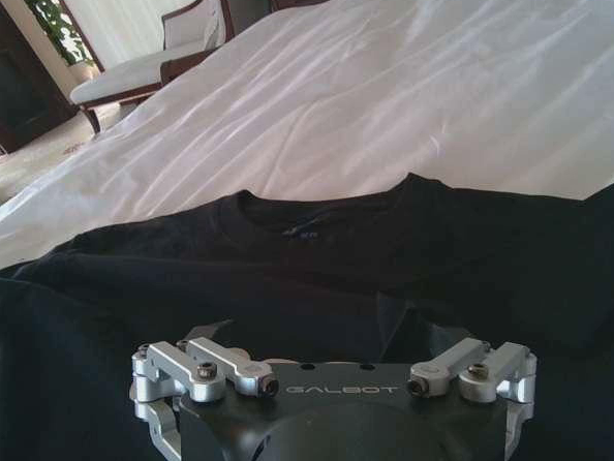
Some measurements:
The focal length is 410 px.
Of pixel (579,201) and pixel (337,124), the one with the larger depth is pixel (337,124).
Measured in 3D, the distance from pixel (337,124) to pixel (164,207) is 22.9 cm.
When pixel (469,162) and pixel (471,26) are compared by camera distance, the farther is pixel (471,26).
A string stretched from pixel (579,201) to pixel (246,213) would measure 27.5 cm.
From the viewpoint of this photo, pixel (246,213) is 39.4 cm away.
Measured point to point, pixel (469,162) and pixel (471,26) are 41.1 cm apart.
